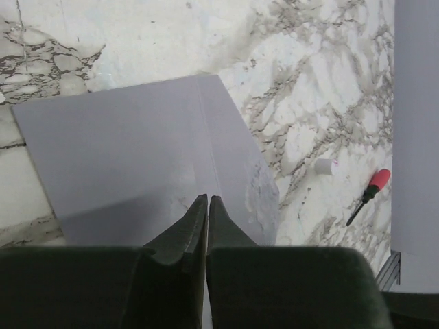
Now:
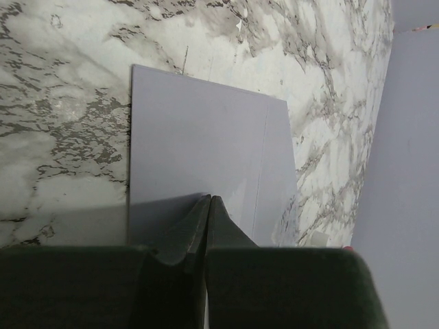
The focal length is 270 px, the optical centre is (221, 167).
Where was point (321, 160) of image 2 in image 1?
[299, 81]
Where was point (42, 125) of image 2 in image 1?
out of view
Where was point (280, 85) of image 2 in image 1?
[189, 9]
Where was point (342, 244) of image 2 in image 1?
[376, 168]
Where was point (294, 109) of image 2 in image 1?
[225, 31]
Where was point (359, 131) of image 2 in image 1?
[363, 37]
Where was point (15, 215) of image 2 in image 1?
out of view
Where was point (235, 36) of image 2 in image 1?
out of view
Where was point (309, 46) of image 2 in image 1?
out of view
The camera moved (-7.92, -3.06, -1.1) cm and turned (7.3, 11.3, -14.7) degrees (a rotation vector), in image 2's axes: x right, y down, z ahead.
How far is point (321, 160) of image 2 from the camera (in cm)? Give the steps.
Match in image 1: (299, 81)
Lens distortion: small
Without the rotation = (299, 81) rotated by (-7.3, -11.3, 14.7) degrees = (256, 134)
Parallax in x = 256 - 321 = -65 px
Pixels from centre = 256 - 221 = 35 px
Depth = (focal length * move right - pixels from centre * move ahead) / parallax = (270 * (-7.92) - 35 * (-1.1)) / (-65) = (-2138.4 - (-38.5)) / (-65) = -2099.9 / (-65) = 32.3 cm
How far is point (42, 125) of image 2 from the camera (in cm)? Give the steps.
Match in image 1: out of view, so can't triangulate
Depth: about 8.2 cm
